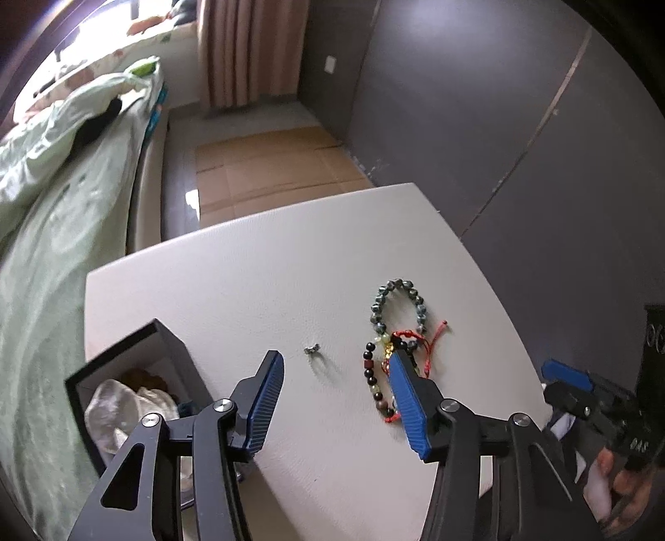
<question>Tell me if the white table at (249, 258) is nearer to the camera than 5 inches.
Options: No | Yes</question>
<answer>No</answer>
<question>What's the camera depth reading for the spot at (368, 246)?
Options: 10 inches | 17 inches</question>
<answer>10 inches</answer>
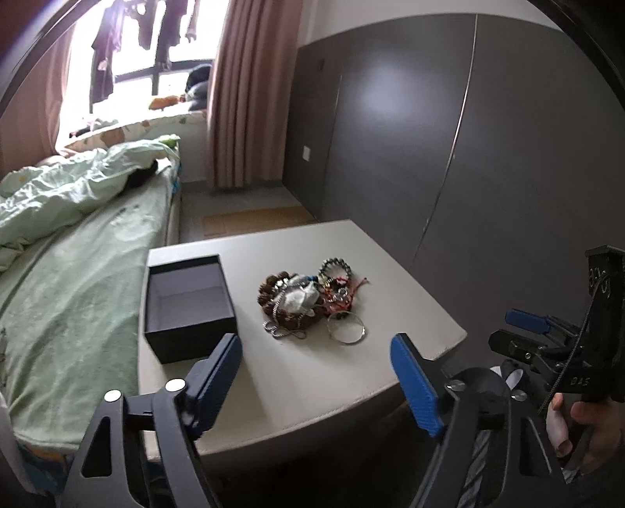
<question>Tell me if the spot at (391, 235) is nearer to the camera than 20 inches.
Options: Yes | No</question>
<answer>No</answer>
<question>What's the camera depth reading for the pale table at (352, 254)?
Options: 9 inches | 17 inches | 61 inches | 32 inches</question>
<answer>17 inches</answer>
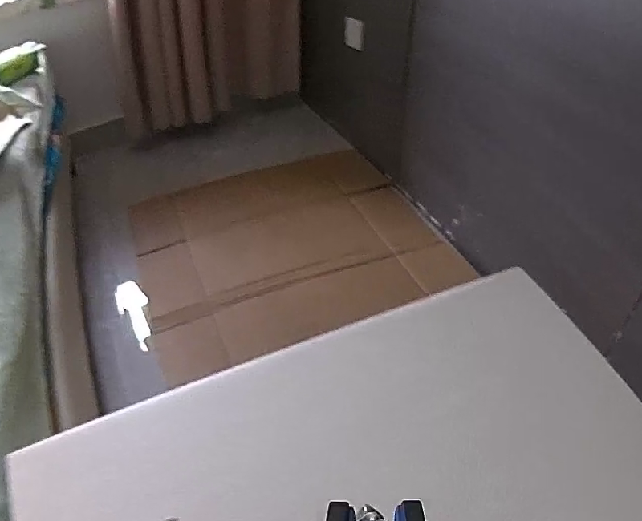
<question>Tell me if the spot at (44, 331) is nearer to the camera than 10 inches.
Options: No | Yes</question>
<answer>No</answer>
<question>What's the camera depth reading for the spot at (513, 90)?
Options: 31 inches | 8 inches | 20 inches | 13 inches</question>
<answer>31 inches</answer>
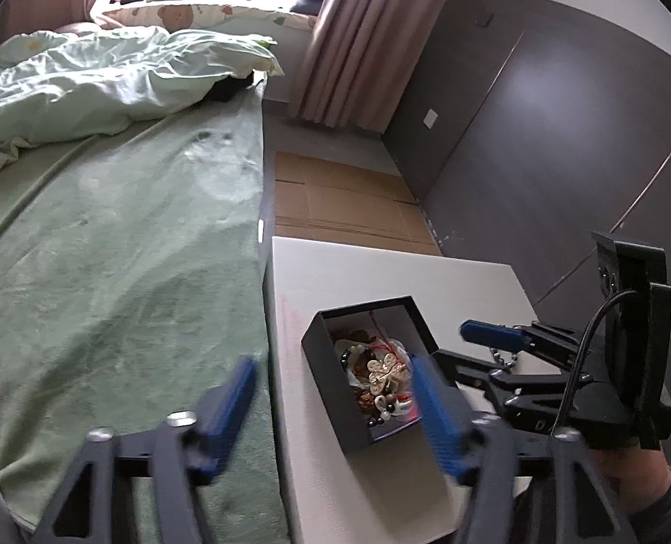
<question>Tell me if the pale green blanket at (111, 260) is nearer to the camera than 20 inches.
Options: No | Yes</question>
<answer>Yes</answer>
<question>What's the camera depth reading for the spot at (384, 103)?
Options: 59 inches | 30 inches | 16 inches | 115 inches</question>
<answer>59 inches</answer>
